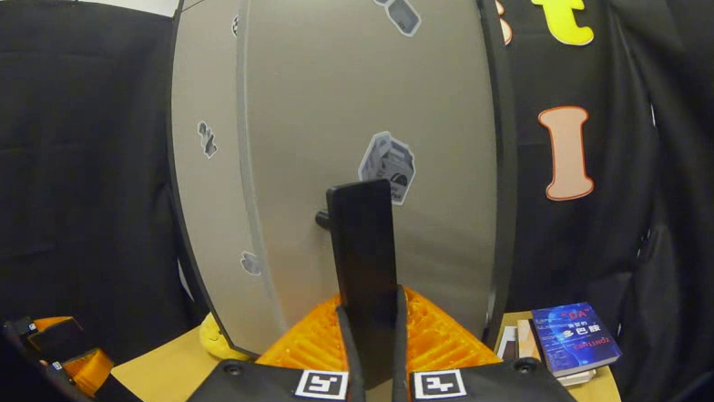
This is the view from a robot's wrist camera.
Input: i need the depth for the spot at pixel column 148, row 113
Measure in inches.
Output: The camera is 44.6 in from the spot at pixel column 148, row 113.
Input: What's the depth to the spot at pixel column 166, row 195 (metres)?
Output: Roughly 1.206 m from the viewpoint.
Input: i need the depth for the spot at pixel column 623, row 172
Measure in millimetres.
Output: Around 649 mm.
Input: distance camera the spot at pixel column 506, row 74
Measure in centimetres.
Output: That's 24.6 cm.
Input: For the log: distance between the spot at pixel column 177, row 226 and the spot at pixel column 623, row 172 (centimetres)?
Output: I'd say 182.9 cm.
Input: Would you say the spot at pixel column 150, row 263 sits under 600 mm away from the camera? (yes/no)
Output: no
